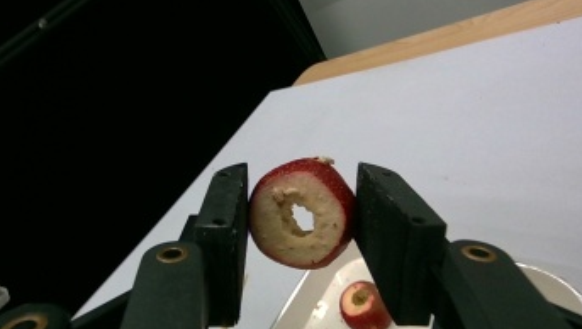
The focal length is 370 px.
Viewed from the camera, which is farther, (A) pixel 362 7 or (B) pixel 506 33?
(A) pixel 362 7

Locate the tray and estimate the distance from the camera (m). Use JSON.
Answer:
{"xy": [557, 284], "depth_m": 0.161}

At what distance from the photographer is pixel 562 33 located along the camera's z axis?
303 millimetres

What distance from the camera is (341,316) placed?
0.210m

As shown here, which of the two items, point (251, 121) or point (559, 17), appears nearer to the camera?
point (559, 17)

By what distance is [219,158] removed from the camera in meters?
0.565

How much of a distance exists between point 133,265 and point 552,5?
54.0 centimetres

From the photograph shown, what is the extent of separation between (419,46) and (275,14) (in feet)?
3.660

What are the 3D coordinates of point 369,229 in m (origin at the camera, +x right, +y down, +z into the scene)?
(0.019, 0.016, 0.090)

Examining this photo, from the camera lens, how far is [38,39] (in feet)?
3.507

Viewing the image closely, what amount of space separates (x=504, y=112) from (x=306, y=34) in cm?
132.8

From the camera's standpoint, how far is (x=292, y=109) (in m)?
0.532

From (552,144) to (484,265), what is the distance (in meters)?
0.213

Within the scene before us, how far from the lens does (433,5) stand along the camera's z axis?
1493 mm

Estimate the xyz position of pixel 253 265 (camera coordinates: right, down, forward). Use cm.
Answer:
(-3.3, 8.9, 32.0)

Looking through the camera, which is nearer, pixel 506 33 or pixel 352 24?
pixel 506 33

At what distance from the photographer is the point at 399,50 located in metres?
0.490

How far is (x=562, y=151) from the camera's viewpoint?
22.6 cm
